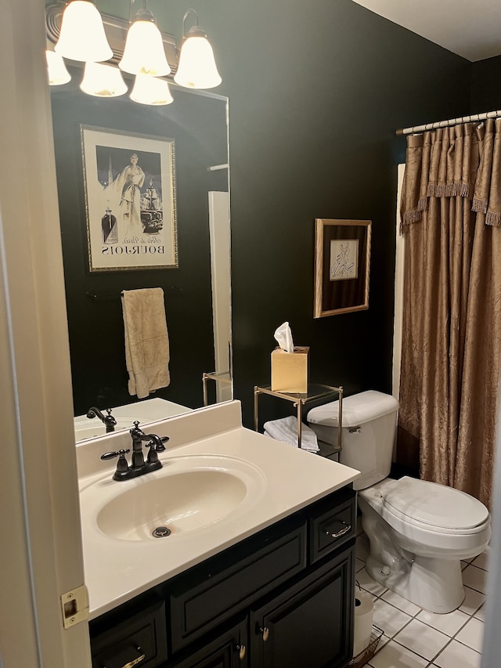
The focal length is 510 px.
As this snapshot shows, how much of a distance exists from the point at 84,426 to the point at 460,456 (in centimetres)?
184

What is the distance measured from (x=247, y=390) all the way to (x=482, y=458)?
1.31 meters

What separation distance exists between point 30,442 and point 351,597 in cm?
140

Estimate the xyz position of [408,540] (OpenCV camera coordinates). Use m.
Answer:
(0.65, 0.85, 2.10)

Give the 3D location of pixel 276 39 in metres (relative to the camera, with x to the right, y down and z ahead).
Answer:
(0.10, -1.14, 1.99)

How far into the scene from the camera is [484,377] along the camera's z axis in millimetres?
2523

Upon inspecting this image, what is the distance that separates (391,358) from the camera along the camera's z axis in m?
2.82

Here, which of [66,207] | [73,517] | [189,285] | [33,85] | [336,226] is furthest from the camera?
[336,226]

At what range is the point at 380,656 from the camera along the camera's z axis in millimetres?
1938

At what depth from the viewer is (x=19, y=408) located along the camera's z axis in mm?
651

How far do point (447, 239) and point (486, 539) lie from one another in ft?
4.42

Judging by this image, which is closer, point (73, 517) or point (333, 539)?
point (73, 517)

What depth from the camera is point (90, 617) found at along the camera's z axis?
1.00 meters

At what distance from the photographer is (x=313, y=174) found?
2223 millimetres

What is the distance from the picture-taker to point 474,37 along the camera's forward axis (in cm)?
264

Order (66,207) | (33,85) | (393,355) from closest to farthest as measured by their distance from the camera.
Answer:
(33,85)
(66,207)
(393,355)

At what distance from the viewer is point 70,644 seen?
762 mm

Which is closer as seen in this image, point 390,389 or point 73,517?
point 73,517

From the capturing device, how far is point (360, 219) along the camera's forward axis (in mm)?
2488

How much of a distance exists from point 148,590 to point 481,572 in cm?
190

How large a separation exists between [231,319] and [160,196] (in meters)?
0.53

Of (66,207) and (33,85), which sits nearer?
(33,85)

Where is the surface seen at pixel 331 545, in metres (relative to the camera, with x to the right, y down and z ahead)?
(0.25, 0.65, 1.58)
